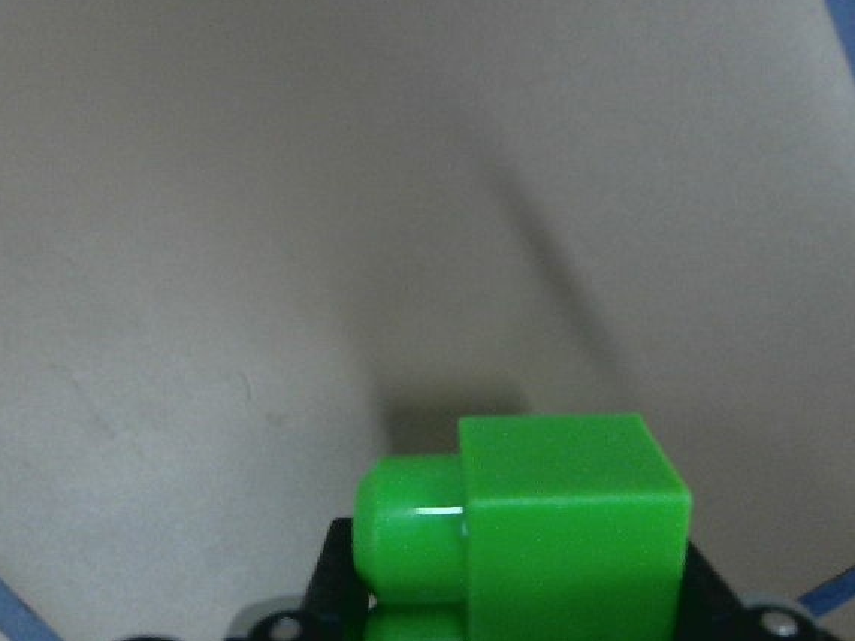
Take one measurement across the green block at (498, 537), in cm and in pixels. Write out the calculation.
True size ≈ 5.5 cm
Edges: (355, 537), (686, 537)
Size in pixels = 686 - 355 = 331 px
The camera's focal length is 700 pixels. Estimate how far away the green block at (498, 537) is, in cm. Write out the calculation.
Distance from the camera = focal length * true size / size in pixels = 700 * 5.5 / 331 = 11.6 cm
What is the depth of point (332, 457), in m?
0.167
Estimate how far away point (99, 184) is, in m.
0.144
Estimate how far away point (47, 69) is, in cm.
13.7
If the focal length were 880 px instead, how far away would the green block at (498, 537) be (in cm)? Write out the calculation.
Distance from the camera = focal length * true size / size in pixels = 880 * 5.5 / 331 = 14.6 cm
